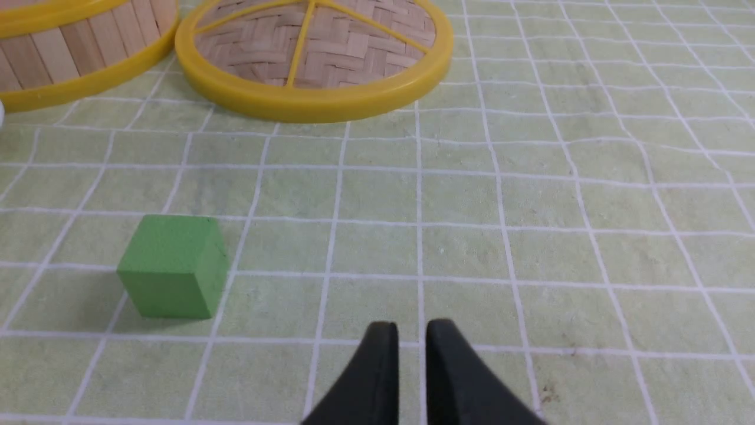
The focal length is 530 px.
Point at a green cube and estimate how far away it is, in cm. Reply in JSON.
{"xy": [174, 261], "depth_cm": 23.6}
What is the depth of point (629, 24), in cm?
49.3
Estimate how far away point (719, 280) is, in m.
0.281
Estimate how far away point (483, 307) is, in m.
0.266
